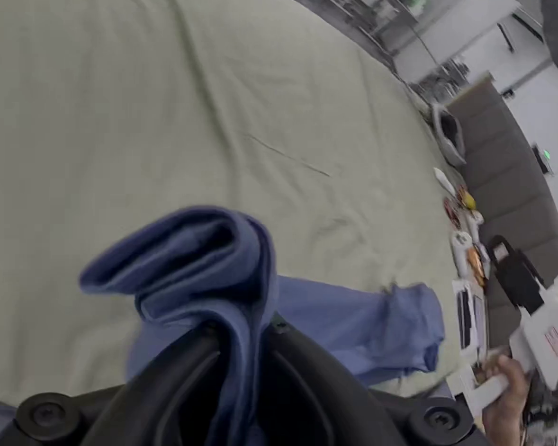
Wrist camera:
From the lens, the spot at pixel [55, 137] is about 7.8 inches away.
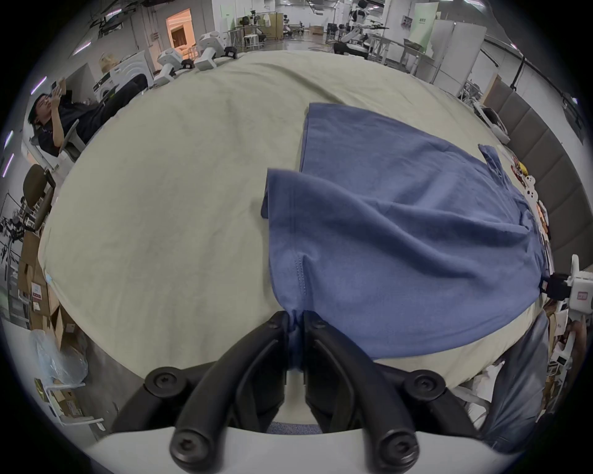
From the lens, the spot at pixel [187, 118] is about 8.4 inches away.
